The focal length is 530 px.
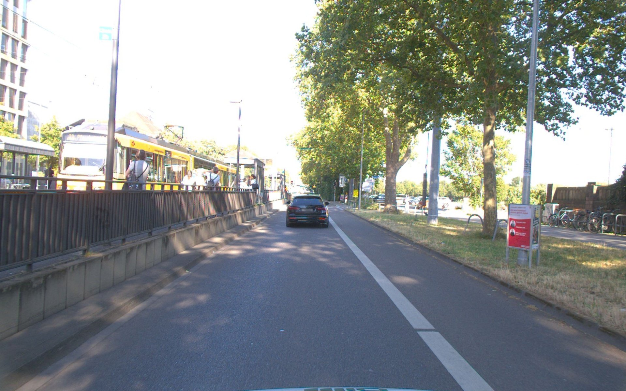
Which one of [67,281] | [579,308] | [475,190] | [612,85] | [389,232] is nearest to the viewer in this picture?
[67,281]

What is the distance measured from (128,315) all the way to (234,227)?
1328 cm

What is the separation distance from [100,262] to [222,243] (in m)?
7.32

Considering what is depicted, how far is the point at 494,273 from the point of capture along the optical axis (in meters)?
9.45

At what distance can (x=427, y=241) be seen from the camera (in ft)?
48.8

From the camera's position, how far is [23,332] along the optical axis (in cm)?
497

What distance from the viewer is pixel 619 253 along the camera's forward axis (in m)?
13.4

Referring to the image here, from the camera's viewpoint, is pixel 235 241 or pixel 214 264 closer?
pixel 214 264

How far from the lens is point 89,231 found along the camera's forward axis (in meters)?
6.80

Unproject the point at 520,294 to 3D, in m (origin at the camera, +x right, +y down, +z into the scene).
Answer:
(3.11, 1.50, 8.07)

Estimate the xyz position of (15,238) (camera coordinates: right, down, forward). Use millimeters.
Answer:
(-2925, 429, 5092)

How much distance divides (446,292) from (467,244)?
6.60m

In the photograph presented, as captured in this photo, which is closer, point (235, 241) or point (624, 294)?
point (624, 294)

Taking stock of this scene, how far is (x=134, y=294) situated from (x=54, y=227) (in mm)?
1538

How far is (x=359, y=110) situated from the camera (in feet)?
129

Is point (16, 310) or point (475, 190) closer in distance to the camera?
point (16, 310)

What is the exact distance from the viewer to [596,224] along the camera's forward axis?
77.7ft

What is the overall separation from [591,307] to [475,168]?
56.8 meters

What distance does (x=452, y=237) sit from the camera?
55.9 ft

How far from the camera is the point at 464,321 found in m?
6.46

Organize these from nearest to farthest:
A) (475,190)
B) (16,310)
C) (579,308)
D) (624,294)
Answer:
(16,310) < (579,308) < (624,294) < (475,190)

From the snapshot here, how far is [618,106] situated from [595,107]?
128 cm

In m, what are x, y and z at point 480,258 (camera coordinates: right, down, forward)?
(3.53, 1.38, 11.47)
